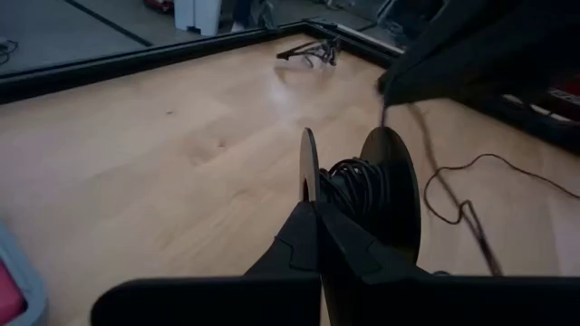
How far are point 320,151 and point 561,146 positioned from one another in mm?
433

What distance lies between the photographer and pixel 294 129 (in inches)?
13.28

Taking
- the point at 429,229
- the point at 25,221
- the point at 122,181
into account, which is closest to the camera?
the point at 25,221

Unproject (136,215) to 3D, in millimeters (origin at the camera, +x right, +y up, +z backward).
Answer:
(-110, -36, -207)

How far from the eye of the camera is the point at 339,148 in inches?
12.98

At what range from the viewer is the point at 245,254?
20.4 cm

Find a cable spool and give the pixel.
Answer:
(363, 189)

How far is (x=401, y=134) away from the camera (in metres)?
0.386

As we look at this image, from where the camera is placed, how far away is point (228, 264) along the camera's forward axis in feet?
0.643

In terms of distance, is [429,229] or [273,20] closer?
[429,229]

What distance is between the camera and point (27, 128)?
0.245m

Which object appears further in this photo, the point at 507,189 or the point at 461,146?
the point at 461,146

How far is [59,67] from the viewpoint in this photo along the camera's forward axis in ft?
0.947

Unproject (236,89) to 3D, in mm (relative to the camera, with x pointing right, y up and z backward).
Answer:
(-70, 98, -376)

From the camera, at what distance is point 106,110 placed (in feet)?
0.941

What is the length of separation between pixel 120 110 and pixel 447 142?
15.69 inches

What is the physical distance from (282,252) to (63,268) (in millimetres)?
171

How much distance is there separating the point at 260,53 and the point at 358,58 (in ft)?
0.696
